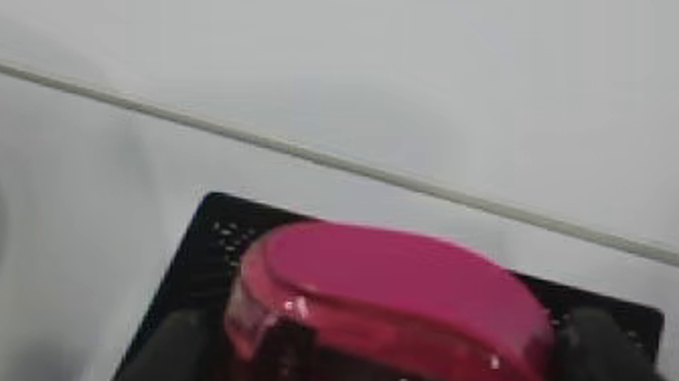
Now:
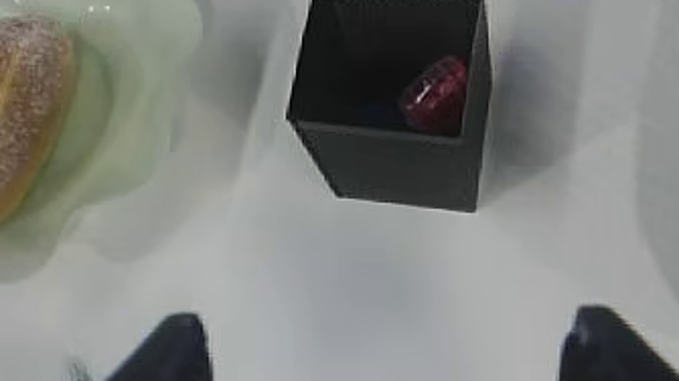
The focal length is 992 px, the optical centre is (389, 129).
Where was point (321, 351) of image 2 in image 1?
out of view
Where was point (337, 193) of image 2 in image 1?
out of view
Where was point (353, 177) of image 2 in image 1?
out of view
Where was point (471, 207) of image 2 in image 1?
out of view
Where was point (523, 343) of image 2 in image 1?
out of view
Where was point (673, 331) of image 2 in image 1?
out of view
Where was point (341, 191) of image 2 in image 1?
out of view
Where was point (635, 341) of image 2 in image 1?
on the gripper
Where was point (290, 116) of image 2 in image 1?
out of view
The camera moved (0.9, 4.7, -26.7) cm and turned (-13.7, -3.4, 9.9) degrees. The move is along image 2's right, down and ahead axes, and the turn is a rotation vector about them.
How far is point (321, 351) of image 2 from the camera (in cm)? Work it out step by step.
Match in image 1: out of view, so can't triangulate
Depth ≈ 47.2 cm
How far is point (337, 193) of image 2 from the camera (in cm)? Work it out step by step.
Match in image 1: out of view, so can't triangulate
Depth ≈ 49.3 cm
